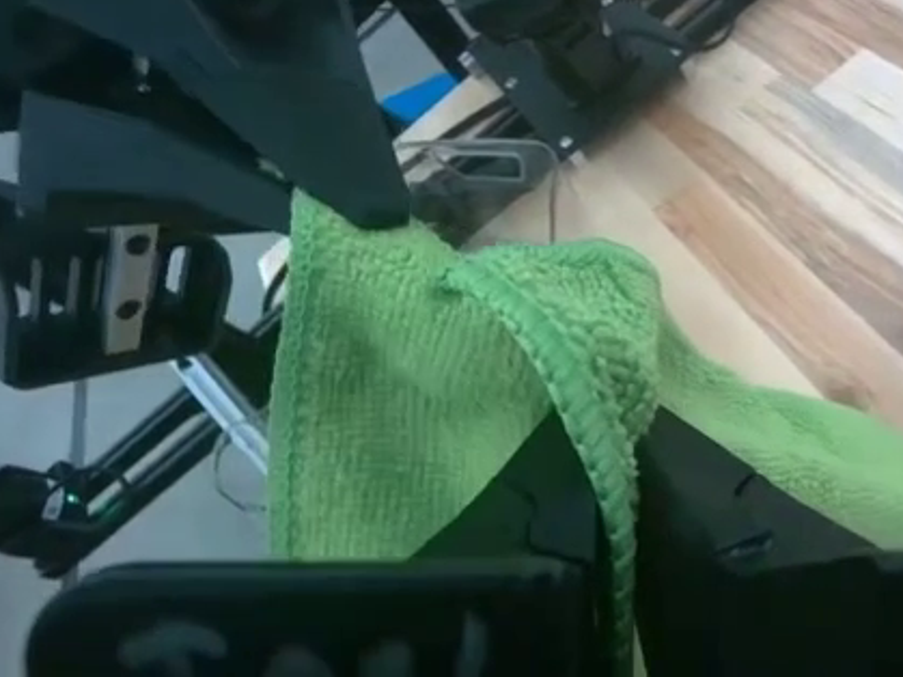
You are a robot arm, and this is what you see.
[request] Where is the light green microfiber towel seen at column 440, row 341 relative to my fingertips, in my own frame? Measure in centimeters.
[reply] Shift 2.5 centimeters to the left, 1.0 centimeters up and 0.5 centimeters forward.
